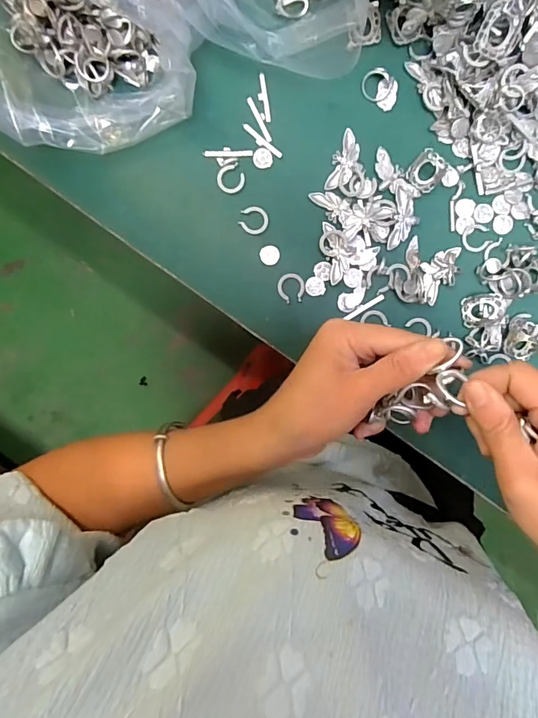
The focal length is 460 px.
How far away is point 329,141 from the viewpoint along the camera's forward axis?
1.160 feet

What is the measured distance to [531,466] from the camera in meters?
0.219

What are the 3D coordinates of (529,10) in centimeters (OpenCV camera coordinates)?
(17.9, -23.8, 29.8)

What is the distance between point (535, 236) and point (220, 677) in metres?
0.359

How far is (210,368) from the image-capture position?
1.074 metres

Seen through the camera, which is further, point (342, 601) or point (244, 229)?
point (244, 229)

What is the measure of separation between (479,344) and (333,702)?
26.7 centimetres

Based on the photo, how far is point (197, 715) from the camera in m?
0.165

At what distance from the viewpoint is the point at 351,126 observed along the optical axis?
1.161ft

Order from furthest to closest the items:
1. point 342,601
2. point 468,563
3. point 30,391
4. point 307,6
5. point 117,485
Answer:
point 30,391 > point 307,6 > point 117,485 > point 468,563 > point 342,601

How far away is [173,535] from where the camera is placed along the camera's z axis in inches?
9.74

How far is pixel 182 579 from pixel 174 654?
2.7cm

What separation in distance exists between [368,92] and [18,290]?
97.9 cm

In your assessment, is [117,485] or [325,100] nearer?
[117,485]

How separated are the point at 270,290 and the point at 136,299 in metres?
0.774

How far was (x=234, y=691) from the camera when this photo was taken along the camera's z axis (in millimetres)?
174

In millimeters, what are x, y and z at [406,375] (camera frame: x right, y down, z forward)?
(77, 8, 253)

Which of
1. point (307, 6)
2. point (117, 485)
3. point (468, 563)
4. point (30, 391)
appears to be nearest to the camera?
point (468, 563)

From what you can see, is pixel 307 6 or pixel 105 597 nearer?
pixel 105 597

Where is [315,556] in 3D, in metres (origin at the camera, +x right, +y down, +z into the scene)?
(0.022, 0.089, 0.214)

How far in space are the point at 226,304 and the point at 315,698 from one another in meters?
0.262

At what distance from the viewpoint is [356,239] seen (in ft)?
1.169

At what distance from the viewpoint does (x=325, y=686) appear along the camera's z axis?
18.2 cm
